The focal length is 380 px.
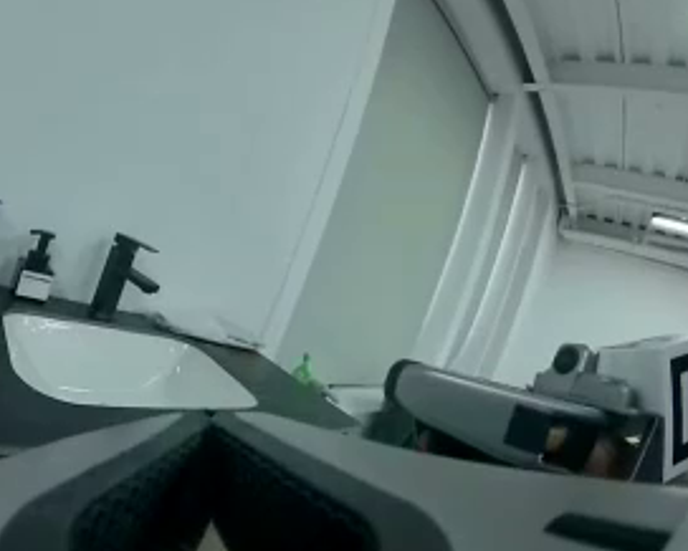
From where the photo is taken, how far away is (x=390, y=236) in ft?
6.425

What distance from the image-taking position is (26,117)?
49.1cm

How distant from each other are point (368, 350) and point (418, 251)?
0.624m

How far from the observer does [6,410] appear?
28.6 cm

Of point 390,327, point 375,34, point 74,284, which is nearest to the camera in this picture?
point 74,284

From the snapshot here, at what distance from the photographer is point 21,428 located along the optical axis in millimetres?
280

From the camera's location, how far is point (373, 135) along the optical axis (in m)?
1.610

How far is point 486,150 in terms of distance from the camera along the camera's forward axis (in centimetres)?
277.0

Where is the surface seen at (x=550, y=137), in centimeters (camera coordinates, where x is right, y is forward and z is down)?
(208.1, 367.8, -125.7)

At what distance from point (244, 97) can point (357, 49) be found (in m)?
0.525

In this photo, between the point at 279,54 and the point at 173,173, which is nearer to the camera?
the point at 173,173

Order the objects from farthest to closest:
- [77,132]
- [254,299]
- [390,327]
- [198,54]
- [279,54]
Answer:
[390,327], [254,299], [279,54], [198,54], [77,132]

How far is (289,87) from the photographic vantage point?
990 millimetres

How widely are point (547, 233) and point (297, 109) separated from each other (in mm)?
4574

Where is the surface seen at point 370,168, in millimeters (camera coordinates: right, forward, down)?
(127, 1652, -456)

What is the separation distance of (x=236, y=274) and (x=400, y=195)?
1148 mm

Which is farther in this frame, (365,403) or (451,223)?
(451,223)

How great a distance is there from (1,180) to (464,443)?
0.774 meters

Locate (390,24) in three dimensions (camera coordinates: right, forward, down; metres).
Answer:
(0.274, 1.549, -1.093)

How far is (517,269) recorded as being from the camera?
4.001m

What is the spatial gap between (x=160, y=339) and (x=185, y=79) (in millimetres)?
593

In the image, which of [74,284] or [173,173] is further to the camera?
[173,173]

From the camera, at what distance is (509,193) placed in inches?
139.26
